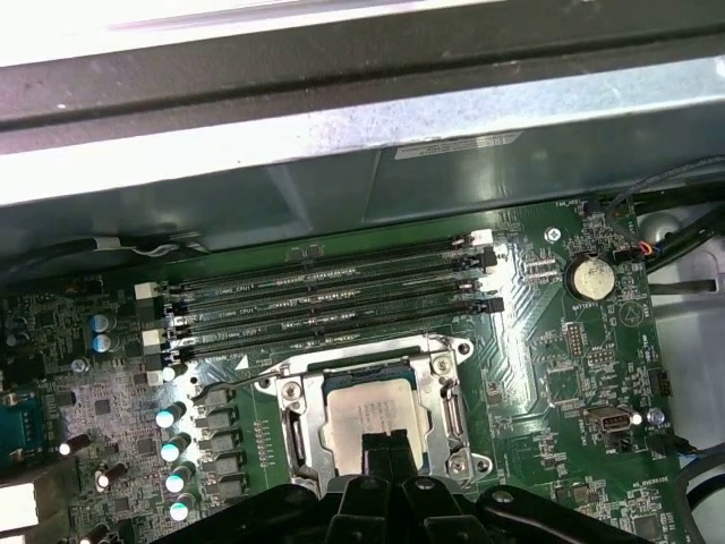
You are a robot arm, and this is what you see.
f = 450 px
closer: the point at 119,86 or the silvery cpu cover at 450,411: the point at 119,86
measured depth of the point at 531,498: 10.5 cm
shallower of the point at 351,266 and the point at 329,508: the point at 329,508
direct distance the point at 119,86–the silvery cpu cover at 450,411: 18.5 cm
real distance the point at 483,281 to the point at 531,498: 11.5 cm
